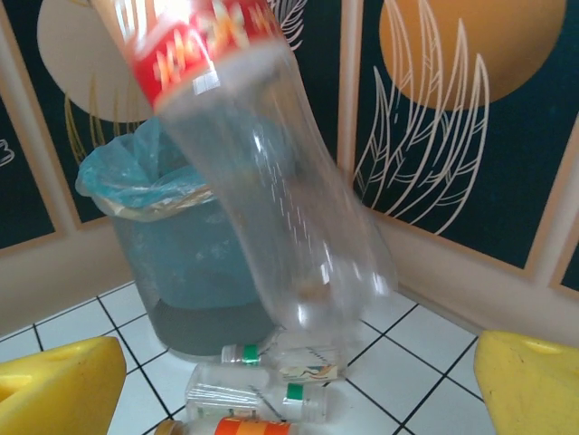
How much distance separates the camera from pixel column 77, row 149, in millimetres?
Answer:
616 millimetres
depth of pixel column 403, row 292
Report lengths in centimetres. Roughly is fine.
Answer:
63 centimetres
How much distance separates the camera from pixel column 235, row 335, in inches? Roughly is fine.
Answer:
19 inches
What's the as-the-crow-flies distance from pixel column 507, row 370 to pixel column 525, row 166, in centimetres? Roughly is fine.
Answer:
45 centimetres
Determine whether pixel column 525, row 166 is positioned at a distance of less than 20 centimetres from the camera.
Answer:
nope
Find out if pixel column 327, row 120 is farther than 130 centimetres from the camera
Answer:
nope
